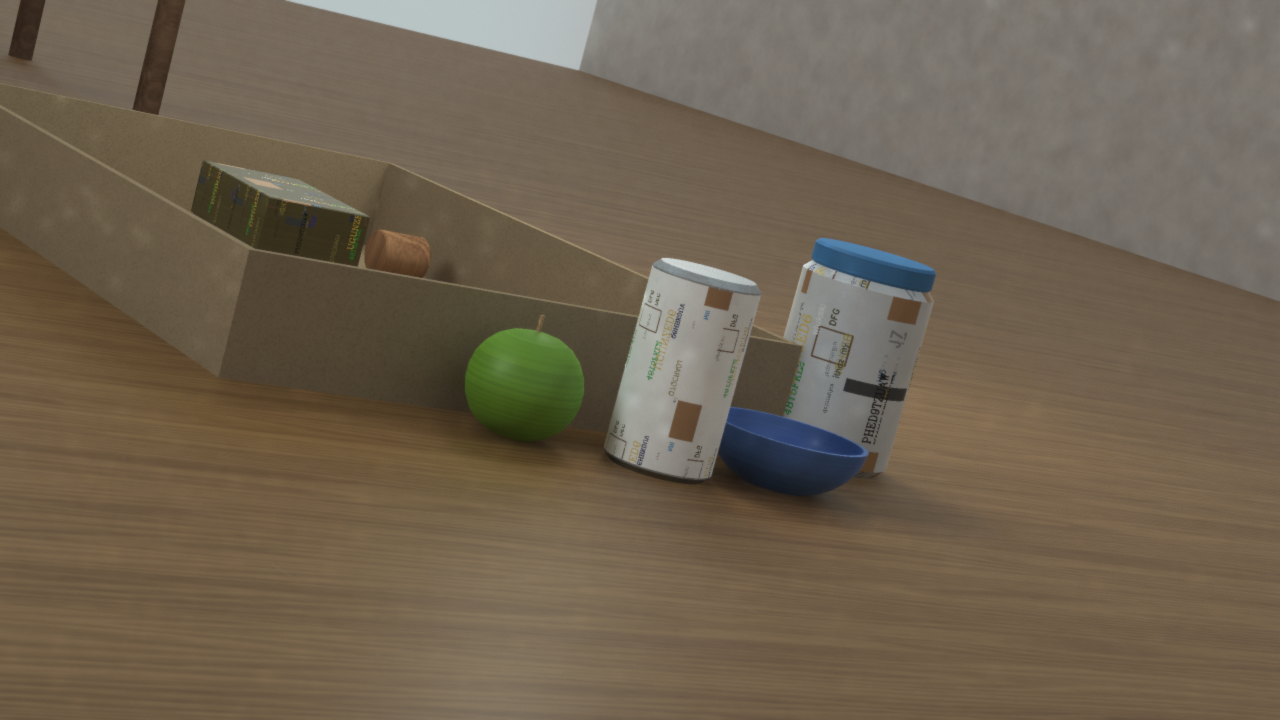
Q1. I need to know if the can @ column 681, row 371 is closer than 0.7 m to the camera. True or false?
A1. false

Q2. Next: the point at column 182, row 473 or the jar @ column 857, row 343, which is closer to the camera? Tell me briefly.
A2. Should be the point at column 182, row 473.

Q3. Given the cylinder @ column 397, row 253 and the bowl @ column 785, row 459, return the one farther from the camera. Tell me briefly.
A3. I think the cylinder.

